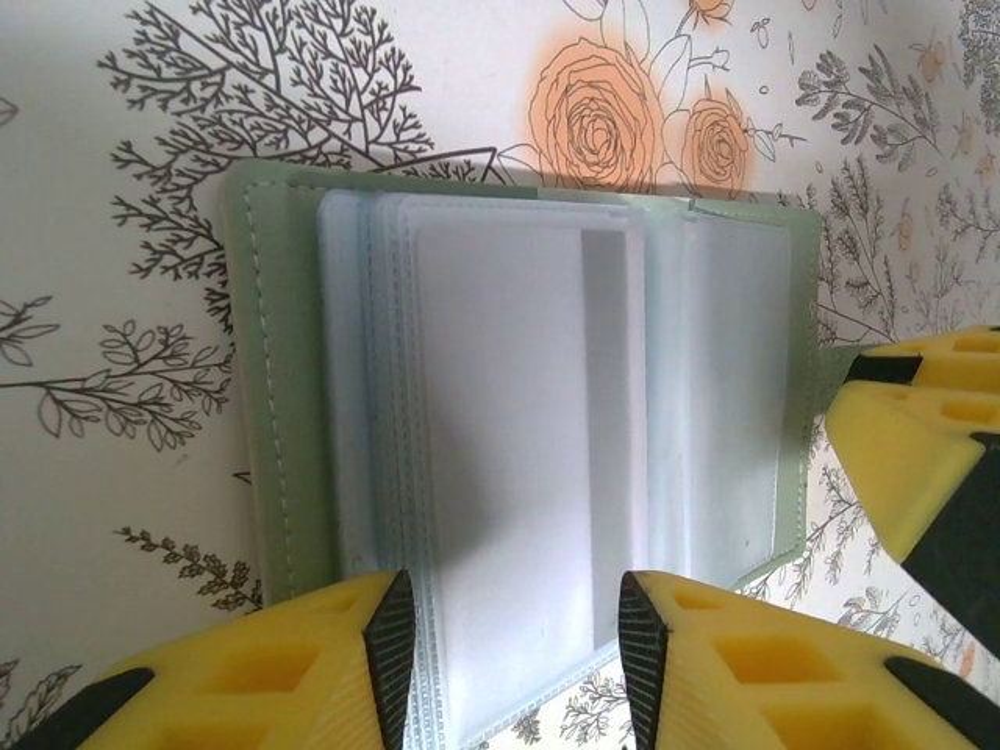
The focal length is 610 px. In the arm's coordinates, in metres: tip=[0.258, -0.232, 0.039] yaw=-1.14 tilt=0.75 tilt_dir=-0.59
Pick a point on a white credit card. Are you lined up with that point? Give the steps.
White credit card: pixel (500, 422)
Where the gripper would land, going straight down: (474, 575)
Error right in the image ≈ 0.006 m
Error up in the image ≈ 0.026 m
Image right, in the arm's axes = (cos(yaw), sin(yaw)) = (cos(-1.14), sin(-1.14)) = (0.418, -0.909)
Image up, in the arm's axes = (-sin(yaw), cos(yaw)) = (0.909, 0.418)
Move = error right × image right + error up × image up = 0.006 × (0.418, -0.909) + 0.026 × (0.909, 0.418) = (0.026, 0.005) m
Goal = tip + move = (0.258, -0.232) + (0.026, 0.005) = (0.284, -0.227) m
Distance to move = √(0.026² + 0.005²) = 0.026 m
Lined up (within 0.02 m)? 0.026 ≥ 0.02, so no
